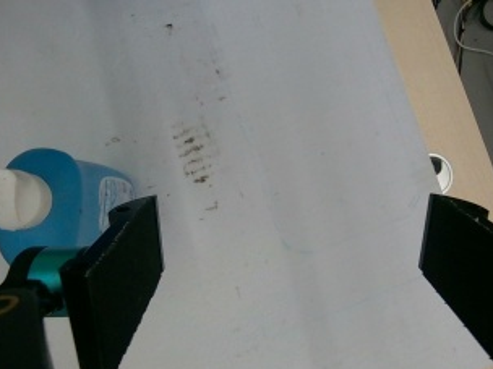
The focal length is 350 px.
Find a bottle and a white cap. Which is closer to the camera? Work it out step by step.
Bottle: at (51, 196), depth ≈ 20.7 cm
White cap: at (17, 193), depth ≈ 18.5 cm
Depths: 18.5 < 20.7
Closer: white cap
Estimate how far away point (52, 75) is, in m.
0.383
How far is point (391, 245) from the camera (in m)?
0.412
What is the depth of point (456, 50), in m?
1.177
